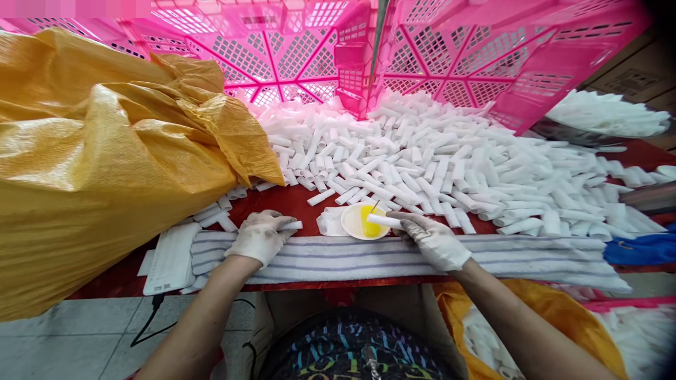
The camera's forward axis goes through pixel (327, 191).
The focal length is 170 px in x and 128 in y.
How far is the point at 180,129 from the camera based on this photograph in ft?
0.753

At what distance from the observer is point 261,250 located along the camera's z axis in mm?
257

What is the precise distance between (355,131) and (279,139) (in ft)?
0.693

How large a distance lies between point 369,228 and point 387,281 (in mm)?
121

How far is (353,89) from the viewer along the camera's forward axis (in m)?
0.491

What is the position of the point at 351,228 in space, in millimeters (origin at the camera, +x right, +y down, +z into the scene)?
(49, 100, 338)

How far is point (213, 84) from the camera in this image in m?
0.324

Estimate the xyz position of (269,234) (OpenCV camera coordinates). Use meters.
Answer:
(-0.095, 0.095, 0.274)

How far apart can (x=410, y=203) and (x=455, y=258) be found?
6.54 inches

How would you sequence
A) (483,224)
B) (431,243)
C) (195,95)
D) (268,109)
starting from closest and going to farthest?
(431,243) → (195,95) → (483,224) → (268,109)

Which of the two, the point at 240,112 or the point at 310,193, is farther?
the point at 310,193

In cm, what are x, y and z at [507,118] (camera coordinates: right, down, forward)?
(58.2, -31.3, 53.5)

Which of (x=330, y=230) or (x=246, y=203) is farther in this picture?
(x=246, y=203)

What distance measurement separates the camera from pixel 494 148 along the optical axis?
0.406 metres

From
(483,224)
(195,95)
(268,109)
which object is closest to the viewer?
(195,95)

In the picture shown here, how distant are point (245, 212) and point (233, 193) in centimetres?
6.8

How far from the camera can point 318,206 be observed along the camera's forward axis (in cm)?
39.0

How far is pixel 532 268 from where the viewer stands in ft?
0.940

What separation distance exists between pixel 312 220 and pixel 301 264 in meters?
0.111

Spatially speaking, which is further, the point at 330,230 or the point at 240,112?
the point at 330,230

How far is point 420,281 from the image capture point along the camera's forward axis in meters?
0.294

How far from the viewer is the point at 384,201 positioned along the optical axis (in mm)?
362

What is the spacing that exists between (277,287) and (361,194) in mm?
289
